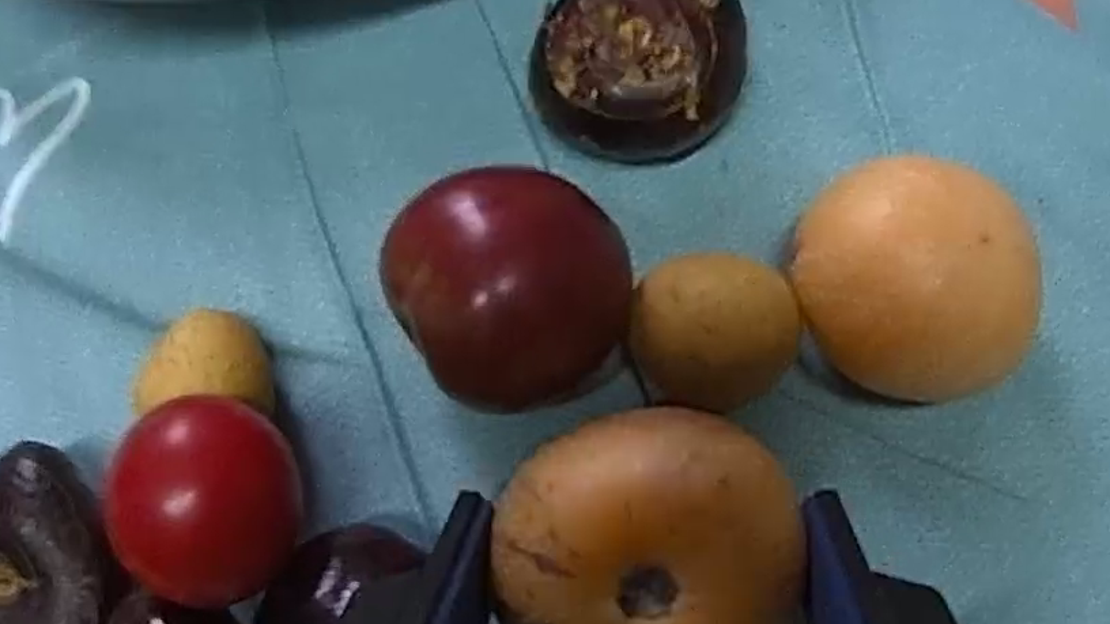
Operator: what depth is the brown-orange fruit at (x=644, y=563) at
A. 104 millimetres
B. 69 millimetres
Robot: A.
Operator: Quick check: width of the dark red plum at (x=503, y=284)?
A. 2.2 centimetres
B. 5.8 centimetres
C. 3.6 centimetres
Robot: C.
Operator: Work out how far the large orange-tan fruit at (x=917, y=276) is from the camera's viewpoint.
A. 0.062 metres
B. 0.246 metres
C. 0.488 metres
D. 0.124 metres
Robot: D.
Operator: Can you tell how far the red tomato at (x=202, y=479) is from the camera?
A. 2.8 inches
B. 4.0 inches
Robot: B.
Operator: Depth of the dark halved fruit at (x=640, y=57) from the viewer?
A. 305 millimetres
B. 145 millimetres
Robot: B.
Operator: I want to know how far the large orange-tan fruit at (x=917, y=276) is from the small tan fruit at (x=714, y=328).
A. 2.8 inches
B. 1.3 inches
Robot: B.
